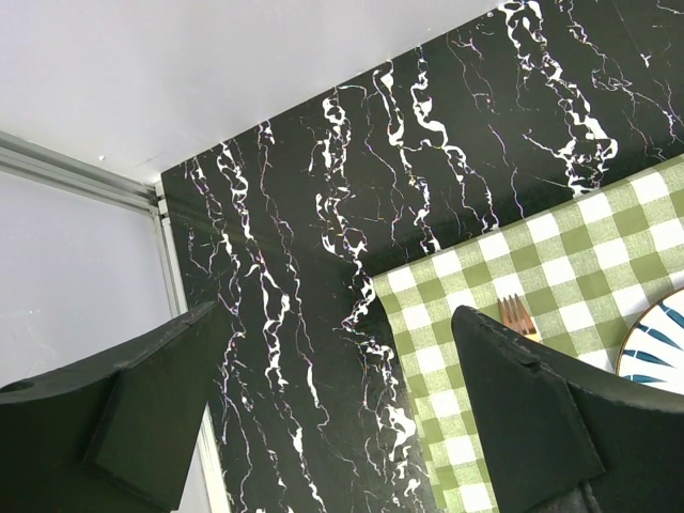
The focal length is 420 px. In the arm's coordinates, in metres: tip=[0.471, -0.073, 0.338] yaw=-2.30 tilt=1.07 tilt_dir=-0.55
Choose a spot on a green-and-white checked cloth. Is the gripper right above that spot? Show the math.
Green-and-white checked cloth: pixel (588, 262)
Going straight down, the gripper lands at: (434, 328)
Gap right in the picture ≈ 0.153 m
Gap up in the picture ≈ 0.064 m
Picture right, in the arm's axes = (cos(yaw), sin(yaw)) = (cos(-2.30), sin(-2.30)) = (-0.666, -0.746)
Picture up, in the arm's axes = (-sin(yaw), cos(yaw)) = (0.746, -0.666)
Move = gap right × picture right + gap up × picture up = 0.153 × (-0.666, -0.746) + 0.064 × (0.746, -0.666) = (-0.054, -0.157) m
Target = tip + move = (0.471, -0.073) + (-0.054, -0.157) = (0.417, -0.230) m
Distance to move = √((-0.054)² + (-0.157)²) = 0.166 m
Lined up (within 0.02 m)? 0.166 ≥ 0.02, so no
